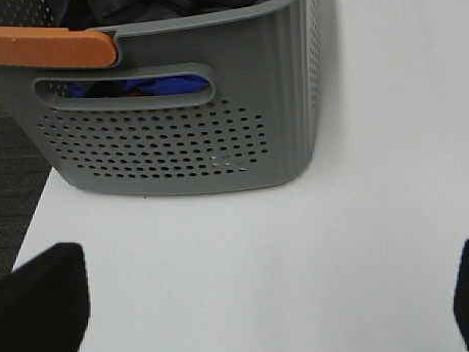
Q: How far away is the basket at 183,136 from the hand's fingertips (millimeters)? A rough figure will do. Leave out the unit.
A: 261
Q: How far away is the orange handle at 29,45 from the hand's fingertips (millimeters)? A rough figure will do. Leave out the unit.
A: 244
